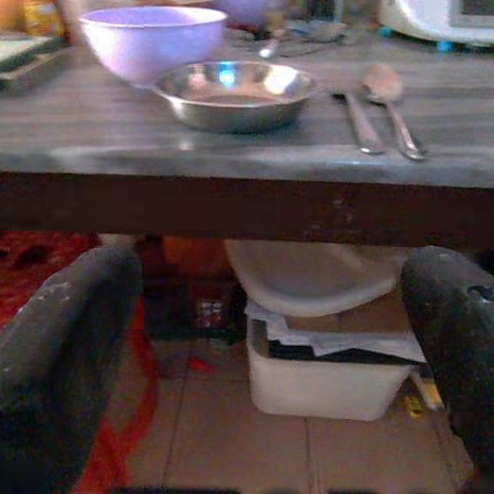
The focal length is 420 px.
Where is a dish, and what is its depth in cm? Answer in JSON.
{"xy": [234, 94], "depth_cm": 38.8}
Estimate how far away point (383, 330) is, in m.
0.775
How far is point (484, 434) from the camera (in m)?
0.069
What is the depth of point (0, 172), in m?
0.301
